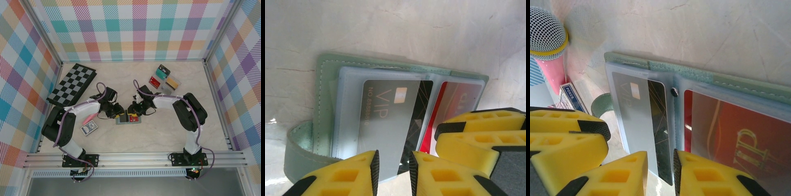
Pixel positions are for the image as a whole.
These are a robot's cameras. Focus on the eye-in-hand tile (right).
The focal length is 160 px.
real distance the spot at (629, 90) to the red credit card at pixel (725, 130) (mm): 69
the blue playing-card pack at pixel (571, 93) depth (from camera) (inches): 10
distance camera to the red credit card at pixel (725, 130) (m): 0.07
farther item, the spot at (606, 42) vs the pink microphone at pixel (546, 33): pink microphone at pixel (546, 33)
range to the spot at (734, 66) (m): 0.07
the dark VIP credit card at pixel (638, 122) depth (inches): 5
